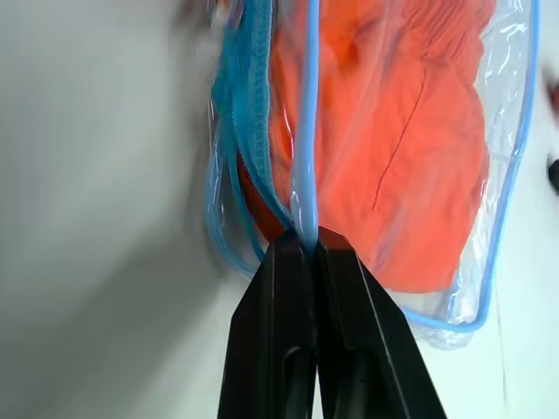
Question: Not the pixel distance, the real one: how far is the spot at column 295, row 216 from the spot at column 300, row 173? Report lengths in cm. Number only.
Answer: 1.1

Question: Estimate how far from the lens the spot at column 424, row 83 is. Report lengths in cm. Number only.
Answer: 16.1

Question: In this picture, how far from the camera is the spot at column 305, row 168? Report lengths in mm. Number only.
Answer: 88

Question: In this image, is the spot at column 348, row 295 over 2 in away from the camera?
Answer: yes

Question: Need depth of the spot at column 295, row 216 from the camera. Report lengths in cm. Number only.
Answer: 8.4

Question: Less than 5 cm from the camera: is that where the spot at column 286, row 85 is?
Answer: no

